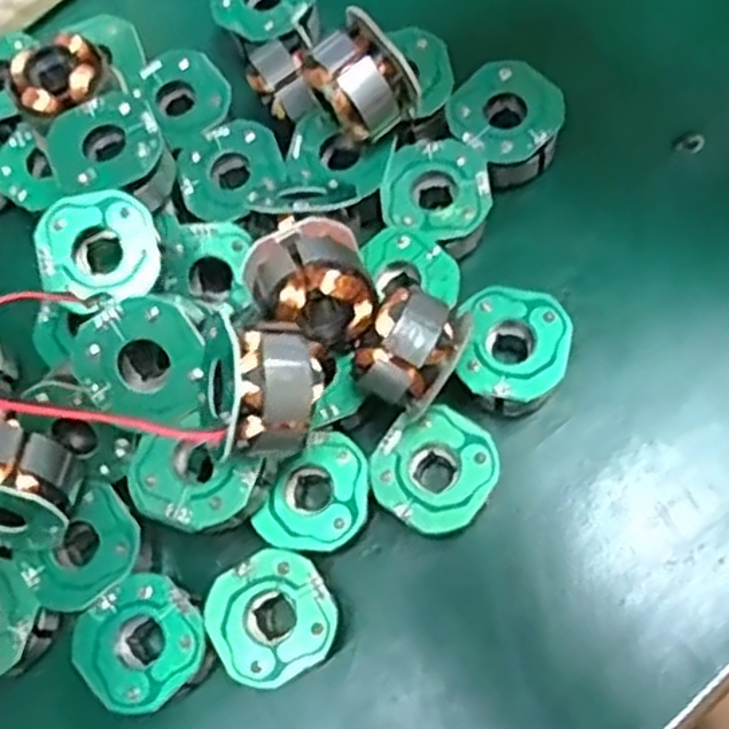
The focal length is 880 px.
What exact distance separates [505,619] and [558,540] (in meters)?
0.03

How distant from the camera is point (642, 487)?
0.776 ft

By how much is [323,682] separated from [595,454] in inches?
3.75

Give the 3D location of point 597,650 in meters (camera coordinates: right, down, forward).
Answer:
(0.061, 0.075, 0.228)

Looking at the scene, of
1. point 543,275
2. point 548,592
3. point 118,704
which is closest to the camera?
point 118,704

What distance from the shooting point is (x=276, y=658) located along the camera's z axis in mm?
211

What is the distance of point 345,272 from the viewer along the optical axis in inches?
8.17

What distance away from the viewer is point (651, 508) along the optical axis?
235mm

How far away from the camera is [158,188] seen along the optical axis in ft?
0.82

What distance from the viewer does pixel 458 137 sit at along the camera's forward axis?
0.823 feet

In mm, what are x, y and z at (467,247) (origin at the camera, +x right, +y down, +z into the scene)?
(30, -35, 259)

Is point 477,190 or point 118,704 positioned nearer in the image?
point 118,704

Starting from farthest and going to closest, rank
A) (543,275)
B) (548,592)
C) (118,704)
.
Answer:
1. (543,275)
2. (548,592)
3. (118,704)

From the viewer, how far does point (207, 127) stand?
26.1cm

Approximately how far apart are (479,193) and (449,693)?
0.13 meters

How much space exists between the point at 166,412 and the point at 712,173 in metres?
0.17

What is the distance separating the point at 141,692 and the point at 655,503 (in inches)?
5.55

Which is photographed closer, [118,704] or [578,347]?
[118,704]

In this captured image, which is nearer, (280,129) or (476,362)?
(476,362)

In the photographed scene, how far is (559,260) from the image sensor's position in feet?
0.85

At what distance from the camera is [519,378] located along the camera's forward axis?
0.737 feet

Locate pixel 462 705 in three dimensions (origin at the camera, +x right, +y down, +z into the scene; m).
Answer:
(0.025, 0.088, 0.224)
